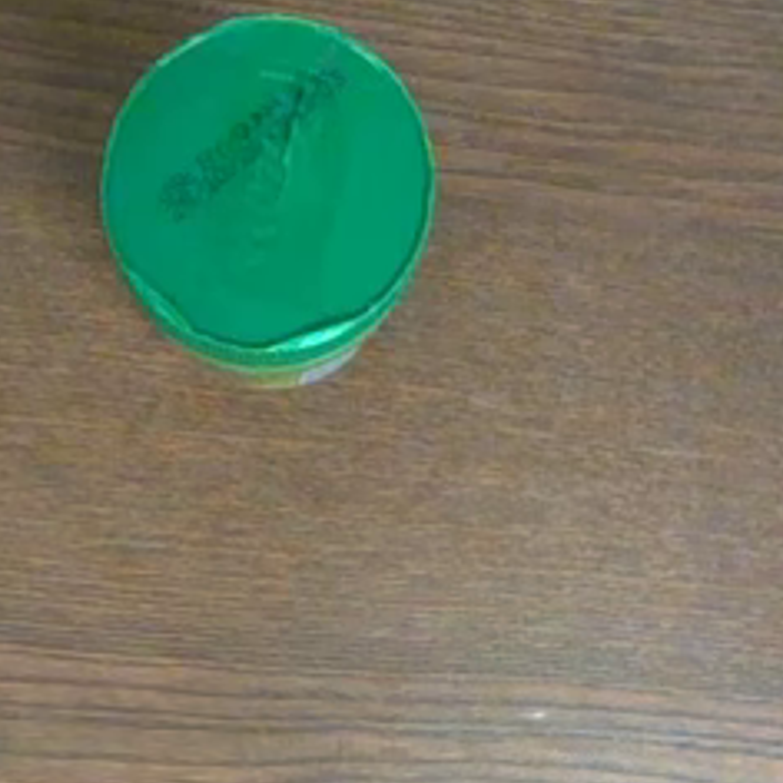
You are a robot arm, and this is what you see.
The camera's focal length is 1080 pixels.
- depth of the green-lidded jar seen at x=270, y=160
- Roughly 8.3 in from the viewpoint.
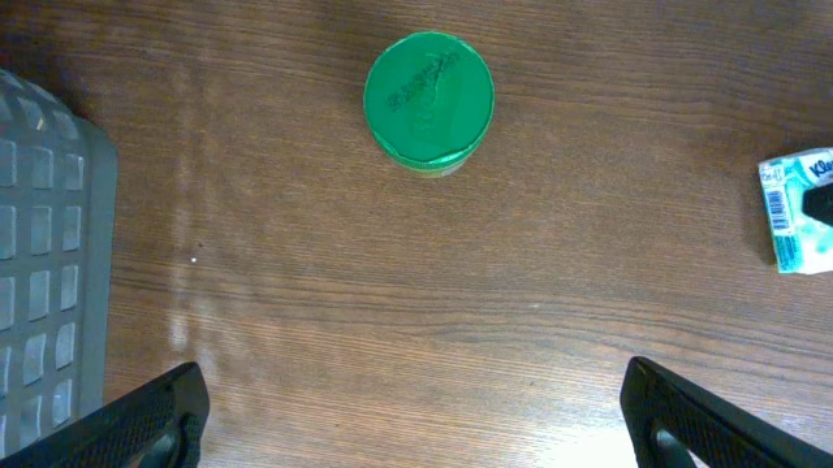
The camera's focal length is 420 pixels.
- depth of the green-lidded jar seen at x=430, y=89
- Roughly 8.3 in from the viewpoint.
